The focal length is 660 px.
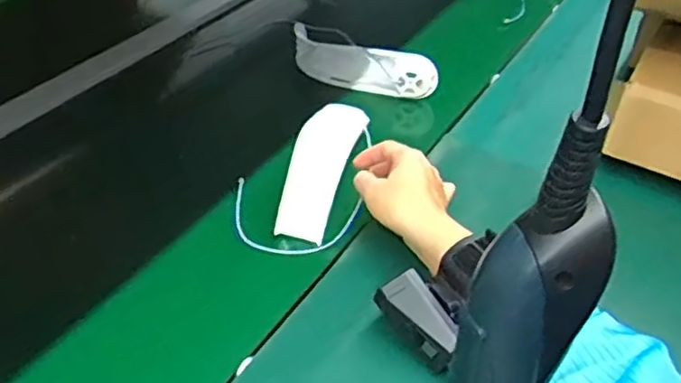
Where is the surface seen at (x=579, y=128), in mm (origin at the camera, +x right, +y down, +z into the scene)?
(64, -17, 178)

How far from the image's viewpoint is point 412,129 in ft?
2.487

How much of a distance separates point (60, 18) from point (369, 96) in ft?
2.181

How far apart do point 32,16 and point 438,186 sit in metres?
0.878

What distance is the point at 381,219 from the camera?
20.73 inches

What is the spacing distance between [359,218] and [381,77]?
0.810 ft

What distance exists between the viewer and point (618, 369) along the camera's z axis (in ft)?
1.263

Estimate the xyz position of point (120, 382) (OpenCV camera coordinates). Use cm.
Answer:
(-18.0, 15.6, 54.1)

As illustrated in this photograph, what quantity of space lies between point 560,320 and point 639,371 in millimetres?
185

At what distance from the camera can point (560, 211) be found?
7.88 inches

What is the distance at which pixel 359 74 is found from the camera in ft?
2.445

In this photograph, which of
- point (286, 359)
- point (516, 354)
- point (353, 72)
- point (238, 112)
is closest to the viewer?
point (516, 354)

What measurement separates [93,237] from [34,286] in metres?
0.143

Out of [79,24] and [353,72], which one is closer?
[353,72]

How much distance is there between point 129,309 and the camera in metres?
0.556

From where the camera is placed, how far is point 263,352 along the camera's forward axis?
489mm

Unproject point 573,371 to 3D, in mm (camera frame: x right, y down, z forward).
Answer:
(136, 106, 388)

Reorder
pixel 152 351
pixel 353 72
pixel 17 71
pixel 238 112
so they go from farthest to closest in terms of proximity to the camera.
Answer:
pixel 17 71 > pixel 238 112 > pixel 353 72 > pixel 152 351

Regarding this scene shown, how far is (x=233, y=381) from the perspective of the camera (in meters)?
0.473

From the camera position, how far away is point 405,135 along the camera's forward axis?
76.5 cm

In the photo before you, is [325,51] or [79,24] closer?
[325,51]

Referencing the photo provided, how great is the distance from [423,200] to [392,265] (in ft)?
0.186

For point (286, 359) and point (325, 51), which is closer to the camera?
point (286, 359)
